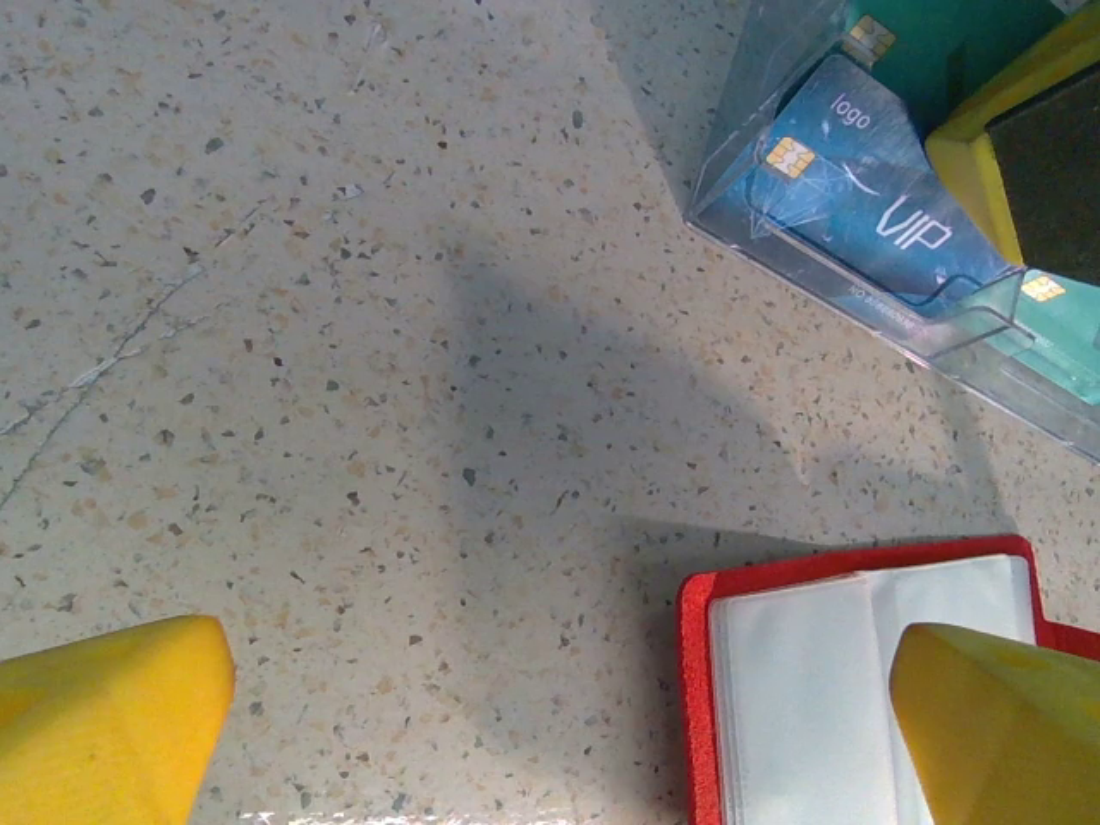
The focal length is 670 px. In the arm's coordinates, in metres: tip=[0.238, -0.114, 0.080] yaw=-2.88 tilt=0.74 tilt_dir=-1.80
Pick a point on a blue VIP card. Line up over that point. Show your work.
Blue VIP card: at (843, 179)
Where the gripper would land: (440, 602)
Gap right in the image ≈ 0.099 m
Gap up in the image ≈ 0.112 m
Image right, in the arm's axes = (cos(yaw), sin(yaw)) = (cos(-2.88), sin(-2.88)) = (-0.966, -0.259)
Image up, in the arm's axes = (-sin(yaw), cos(yaw)) = (0.259, -0.966)
Move = gap right × image right + gap up × image up = 0.099 × (-0.966, -0.259) + 0.112 × (0.259, -0.966) = (-0.067, -0.134) m
Goal = tip + move = (0.238, -0.114) + (-0.067, -0.134) = (0.171, -0.248) m
Distance to move = √((-0.067)² + (-0.134)²) = 0.150 m
Lined up before the move (within 0.02 m)? 0.150 ≥ 0.02, so no
